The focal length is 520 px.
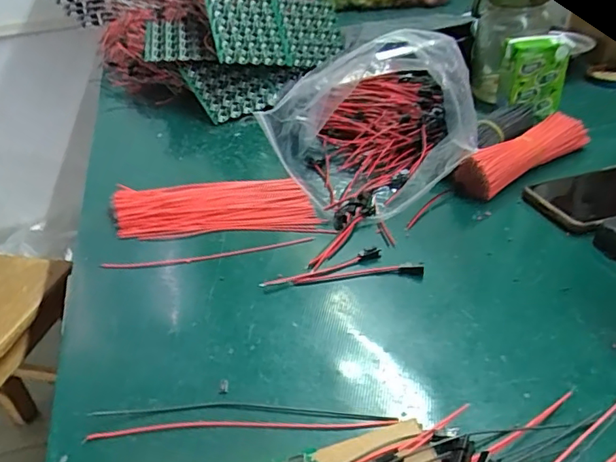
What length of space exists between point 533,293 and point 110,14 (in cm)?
109.9

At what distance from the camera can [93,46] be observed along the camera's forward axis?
1.188 meters

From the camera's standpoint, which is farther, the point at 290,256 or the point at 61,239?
the point at 61,239

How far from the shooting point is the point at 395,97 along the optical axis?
608 millimetres

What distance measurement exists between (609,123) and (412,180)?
0.907 ft

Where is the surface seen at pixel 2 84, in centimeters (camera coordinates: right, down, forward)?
(-78.8, -37.7, 133.5)

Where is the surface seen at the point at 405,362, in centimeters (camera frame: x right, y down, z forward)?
(6.2, 8.3, 32.6)

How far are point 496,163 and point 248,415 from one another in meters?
0.328

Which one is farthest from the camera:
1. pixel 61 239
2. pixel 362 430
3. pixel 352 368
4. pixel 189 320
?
pixel 61 239

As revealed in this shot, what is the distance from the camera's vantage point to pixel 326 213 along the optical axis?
18.41 inches

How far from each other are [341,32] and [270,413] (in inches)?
23.69

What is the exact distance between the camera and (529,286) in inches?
15.01

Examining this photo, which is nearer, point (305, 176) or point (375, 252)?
point (375, 252)

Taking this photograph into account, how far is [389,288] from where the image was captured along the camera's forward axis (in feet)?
1.279

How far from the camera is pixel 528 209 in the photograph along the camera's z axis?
0.468 metres

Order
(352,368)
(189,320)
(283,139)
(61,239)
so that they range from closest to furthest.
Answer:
(352,368) → (189,320) → (283,139) → (61,239)

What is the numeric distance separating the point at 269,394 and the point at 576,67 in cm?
66.0

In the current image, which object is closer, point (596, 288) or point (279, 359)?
point (279, 359)

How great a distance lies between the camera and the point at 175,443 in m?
0.284

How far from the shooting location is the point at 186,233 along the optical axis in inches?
18.09

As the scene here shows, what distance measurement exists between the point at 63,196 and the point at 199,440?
1.411 metres

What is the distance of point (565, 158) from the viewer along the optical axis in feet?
1.763

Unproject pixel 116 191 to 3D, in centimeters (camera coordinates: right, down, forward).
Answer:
(-18.3, -3.8, 49.5)
